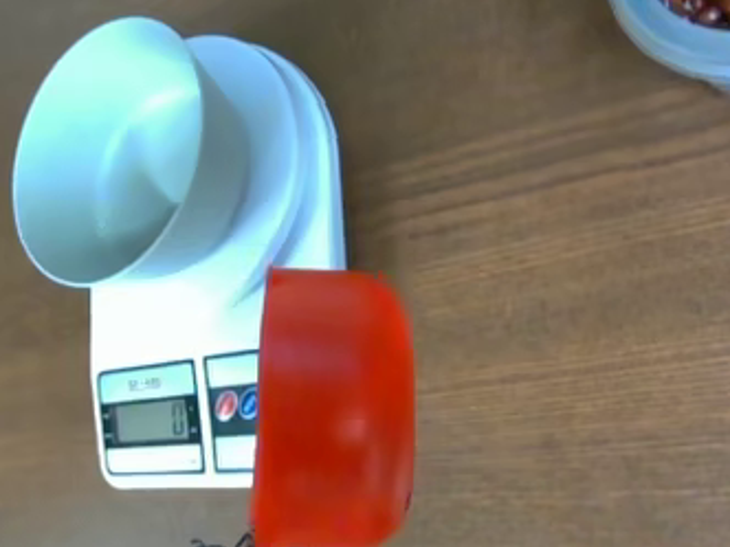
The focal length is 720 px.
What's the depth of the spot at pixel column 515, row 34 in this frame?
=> 32.0 cm.
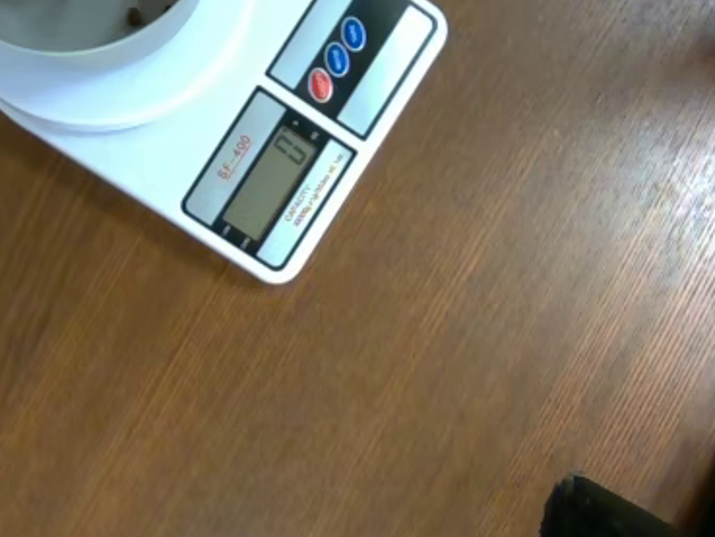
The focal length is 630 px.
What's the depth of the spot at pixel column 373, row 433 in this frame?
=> 30.5 cm.
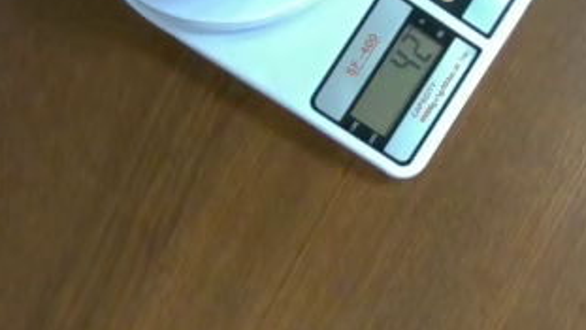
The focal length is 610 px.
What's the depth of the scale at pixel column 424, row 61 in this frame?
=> 28.6 cm.
